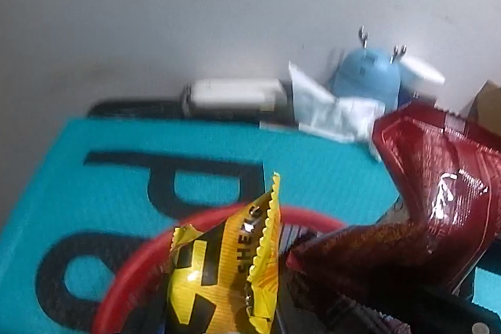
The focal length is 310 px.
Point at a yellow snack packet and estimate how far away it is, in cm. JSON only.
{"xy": [226, 306], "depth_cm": 8.3}
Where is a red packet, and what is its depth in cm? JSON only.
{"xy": [455, 206], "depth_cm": 7.6}
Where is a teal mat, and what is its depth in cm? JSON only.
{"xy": [120, 185], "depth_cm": 26.6}
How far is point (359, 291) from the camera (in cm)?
11.3
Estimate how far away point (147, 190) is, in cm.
26.4
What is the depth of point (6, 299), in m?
0.180
